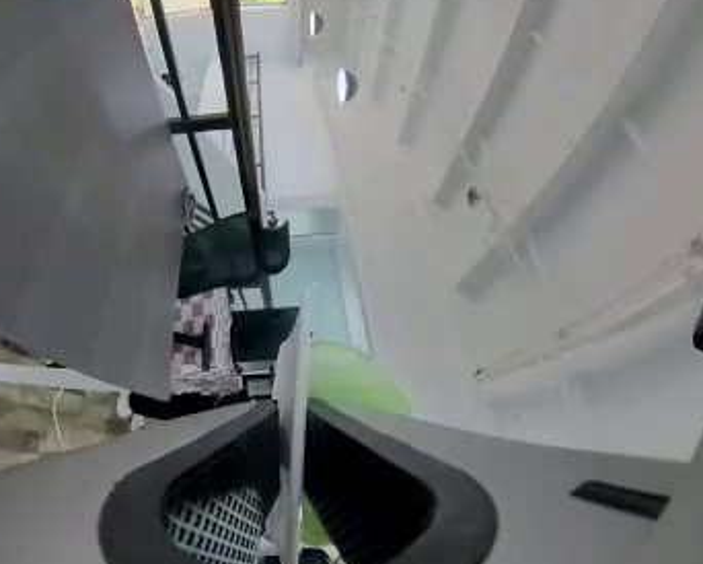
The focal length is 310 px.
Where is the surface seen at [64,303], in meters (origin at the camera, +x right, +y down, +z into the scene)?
(-0.414, 0.044, 0.341)

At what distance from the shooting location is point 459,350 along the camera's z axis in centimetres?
434.0

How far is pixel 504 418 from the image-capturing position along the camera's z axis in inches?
139.58

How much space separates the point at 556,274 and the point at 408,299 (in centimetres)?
211.3

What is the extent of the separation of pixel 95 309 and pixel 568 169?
11.058 feet

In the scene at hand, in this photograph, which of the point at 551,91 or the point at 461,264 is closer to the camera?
the point at 551,91

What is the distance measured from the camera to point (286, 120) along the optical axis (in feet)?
19.438

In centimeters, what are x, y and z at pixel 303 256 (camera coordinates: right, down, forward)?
(-85.7, -45.6, 550.5)

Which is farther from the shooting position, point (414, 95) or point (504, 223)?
point (414, 95)

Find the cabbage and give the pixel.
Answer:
(358, 383)

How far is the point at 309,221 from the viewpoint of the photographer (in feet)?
18.705

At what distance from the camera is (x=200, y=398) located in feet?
6.688

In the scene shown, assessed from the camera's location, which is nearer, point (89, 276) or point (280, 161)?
point (89, 276)

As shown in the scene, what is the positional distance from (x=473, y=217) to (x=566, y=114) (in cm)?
178.3

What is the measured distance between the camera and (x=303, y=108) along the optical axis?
20.310ft

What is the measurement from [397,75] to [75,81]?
19.207ft

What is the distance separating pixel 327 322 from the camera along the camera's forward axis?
5.088 meters

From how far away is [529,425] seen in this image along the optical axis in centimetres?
316.6

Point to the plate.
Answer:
(290, 425)
